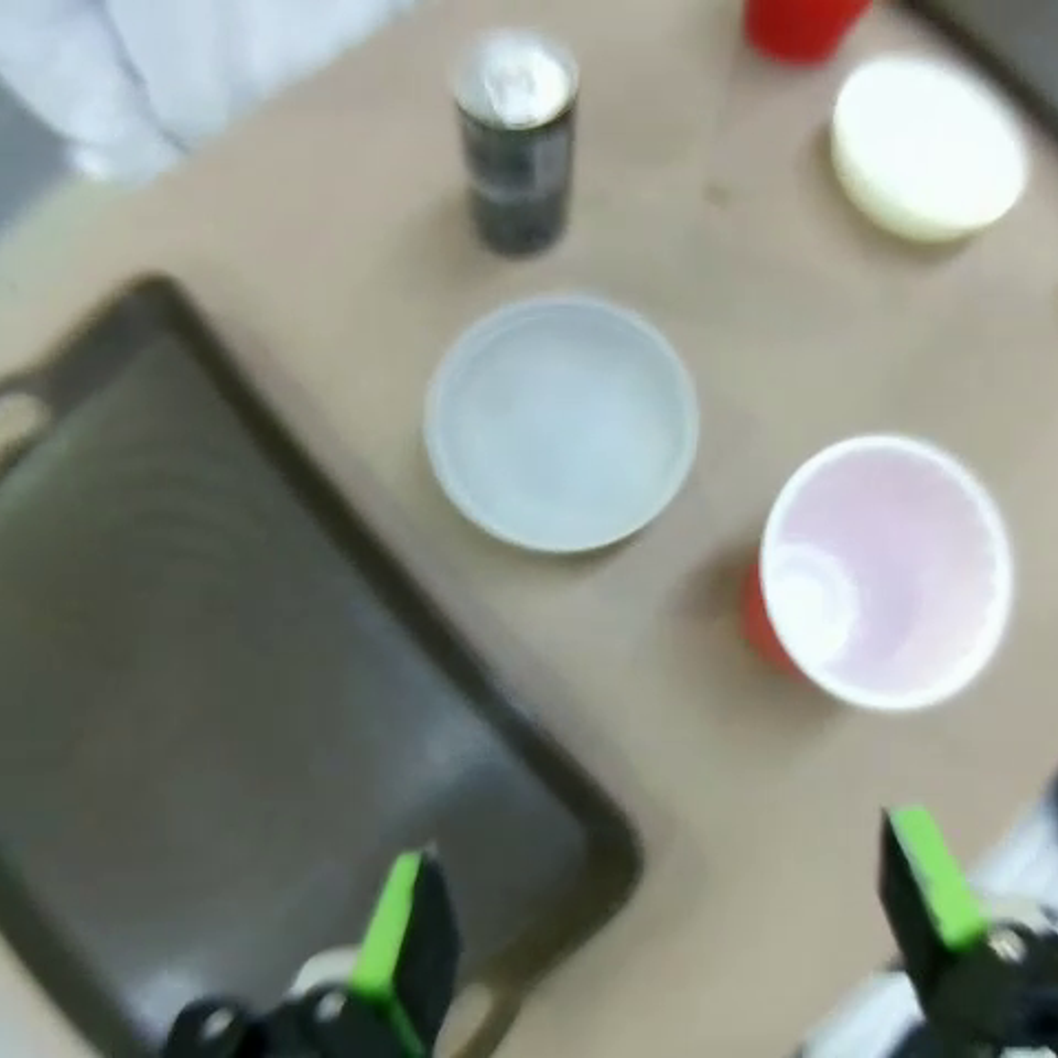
The true width of the bowl is 5 in.
The bowl has a depth from the camera of 14 in.
